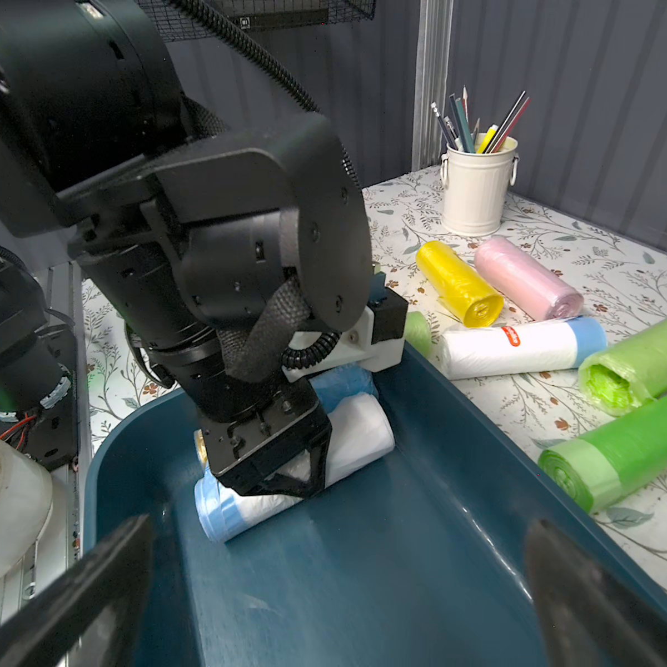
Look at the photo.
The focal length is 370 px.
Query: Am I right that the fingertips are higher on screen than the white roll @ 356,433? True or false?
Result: false
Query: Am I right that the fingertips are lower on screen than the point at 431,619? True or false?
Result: false
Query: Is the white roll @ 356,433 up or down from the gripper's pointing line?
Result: down
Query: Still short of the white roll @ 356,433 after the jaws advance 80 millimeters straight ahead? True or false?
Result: true
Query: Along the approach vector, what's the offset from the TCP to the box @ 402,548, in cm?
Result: 11
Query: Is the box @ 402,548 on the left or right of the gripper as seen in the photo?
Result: right
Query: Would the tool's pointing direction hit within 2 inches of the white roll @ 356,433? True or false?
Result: false
